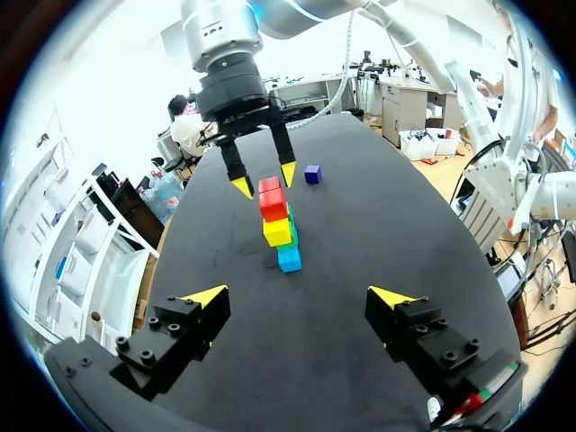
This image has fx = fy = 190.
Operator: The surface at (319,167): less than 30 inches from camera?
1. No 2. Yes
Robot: 2
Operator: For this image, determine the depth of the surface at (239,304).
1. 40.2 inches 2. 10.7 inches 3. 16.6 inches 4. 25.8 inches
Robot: 2
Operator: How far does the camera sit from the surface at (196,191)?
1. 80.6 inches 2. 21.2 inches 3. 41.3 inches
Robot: 2
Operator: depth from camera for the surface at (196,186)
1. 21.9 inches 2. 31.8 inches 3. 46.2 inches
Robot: 1
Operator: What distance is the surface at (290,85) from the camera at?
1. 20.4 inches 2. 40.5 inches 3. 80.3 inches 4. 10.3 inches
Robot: 3
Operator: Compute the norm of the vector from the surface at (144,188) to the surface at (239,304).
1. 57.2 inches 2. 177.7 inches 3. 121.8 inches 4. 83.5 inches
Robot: 4
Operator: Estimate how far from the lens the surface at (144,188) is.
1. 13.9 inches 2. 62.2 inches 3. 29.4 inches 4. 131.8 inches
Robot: 2
